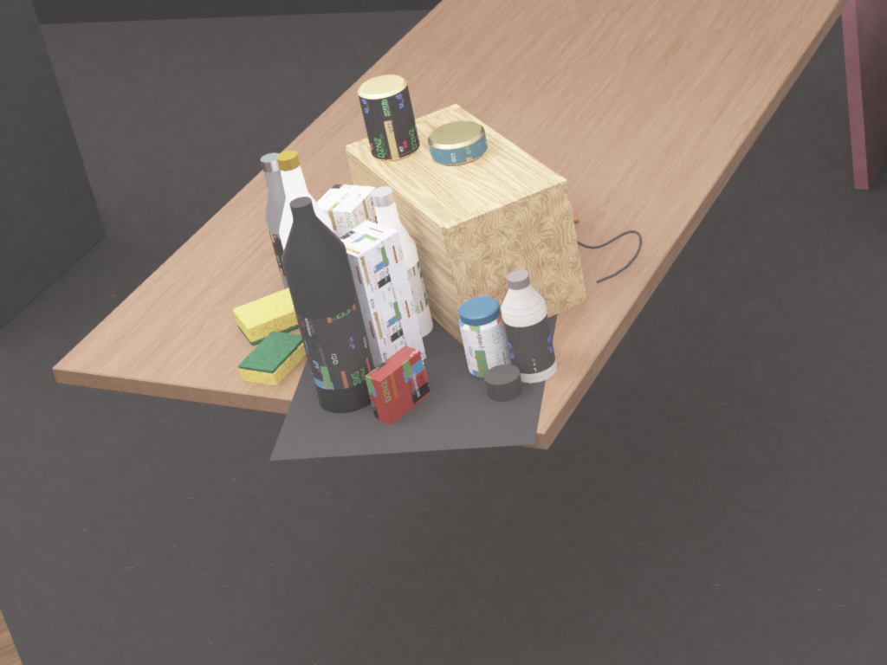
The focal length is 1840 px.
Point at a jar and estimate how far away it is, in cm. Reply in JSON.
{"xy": [483, 334], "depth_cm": 251.7}
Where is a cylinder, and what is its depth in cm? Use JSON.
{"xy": [503, 383], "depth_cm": 249.3}
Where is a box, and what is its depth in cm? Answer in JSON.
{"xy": [383, 290], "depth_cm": 253.7}
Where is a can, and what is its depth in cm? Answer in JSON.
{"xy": [457, 143], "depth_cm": 266.7}
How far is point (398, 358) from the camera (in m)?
2.510
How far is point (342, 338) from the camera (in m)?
2.494
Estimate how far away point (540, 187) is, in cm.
258.0
